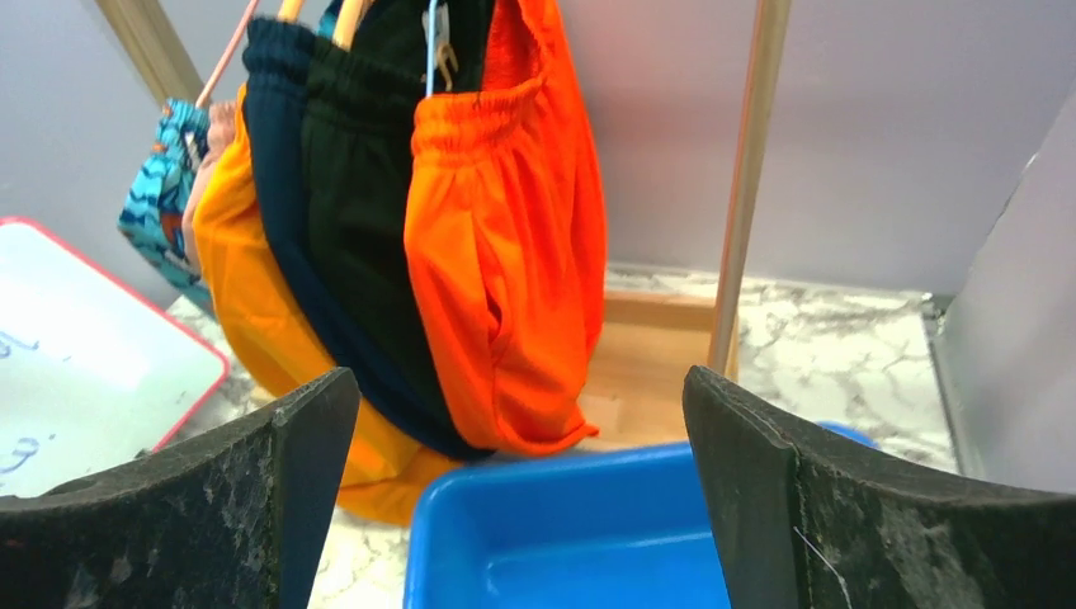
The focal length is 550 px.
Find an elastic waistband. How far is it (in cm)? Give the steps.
Position in the image: (278, 51)
Endpoints: (244, 51), (308, 62)
Size in pixels = √((308 - 244)² + (62 - 51)²) = 65 px
Real size ≈ 3.7 cm
Depth = focal length × real size / size in pixels = 550 × 3.7 / 65 = 31.3 cm
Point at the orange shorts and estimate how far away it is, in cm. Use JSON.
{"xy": [505, 203], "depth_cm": 38.2}
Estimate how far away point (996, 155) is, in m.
0.584
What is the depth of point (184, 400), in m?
0.685
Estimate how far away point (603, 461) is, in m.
0.468
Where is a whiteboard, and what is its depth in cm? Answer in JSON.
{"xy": [109, 373], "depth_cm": 66.1}
